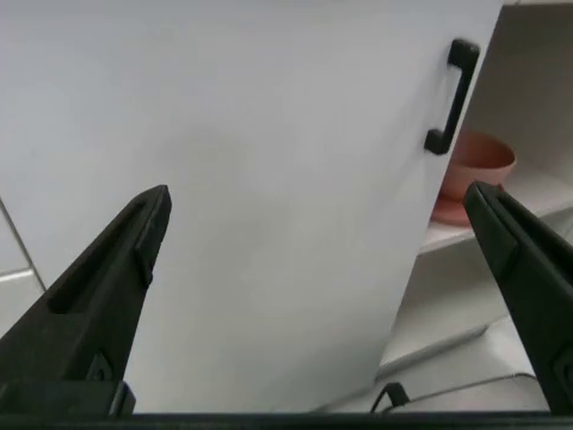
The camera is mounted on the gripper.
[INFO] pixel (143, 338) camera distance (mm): 363
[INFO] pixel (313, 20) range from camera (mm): 252
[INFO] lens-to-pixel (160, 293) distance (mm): 338
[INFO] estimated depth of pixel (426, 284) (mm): 821
